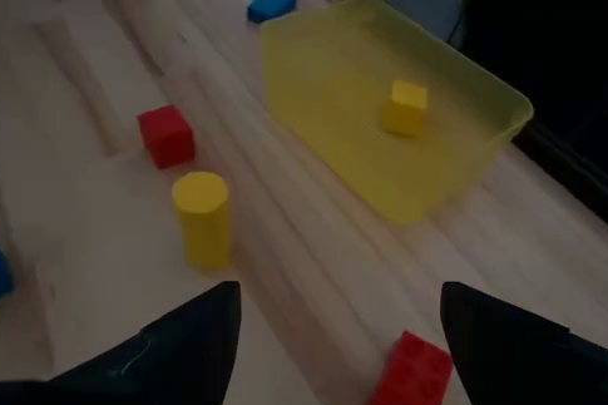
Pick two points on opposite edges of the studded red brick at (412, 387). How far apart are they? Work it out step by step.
Physical size ≈ 3.3 cm
Endpoints: (382, 374), (442, 401)
Apparent size = √((442 - 382)² + (401 - 374)²) = 66 px
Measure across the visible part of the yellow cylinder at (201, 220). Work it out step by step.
Physical size ≈ 2.7 cm
Endpoints: (179, 221), (229, 219)
Apparent size = √((229 - 179)² + (221 - 219)²) = 50 px
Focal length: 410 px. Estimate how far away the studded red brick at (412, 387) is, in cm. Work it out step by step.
Depth = focal length · physical size / apparent size = 410 · 3.3 / 66 = 20.5 cm
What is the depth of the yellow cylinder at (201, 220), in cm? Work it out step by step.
Depth = focal length · physical size / apparent size = 410 · 2.7 / 50 = 22.1 cm
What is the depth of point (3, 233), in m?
0.260
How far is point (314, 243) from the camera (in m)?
0.284
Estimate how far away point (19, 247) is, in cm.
25.6
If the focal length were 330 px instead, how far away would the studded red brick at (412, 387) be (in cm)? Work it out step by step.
Depth = focal length · physical size / apparent size = 330 · 3.3 / 66 = 16.5 cm
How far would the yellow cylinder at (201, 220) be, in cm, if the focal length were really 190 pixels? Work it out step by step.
Depth = focal length · physical size / apparent size = 190 · 2.7 / 50 = 10.3 cm
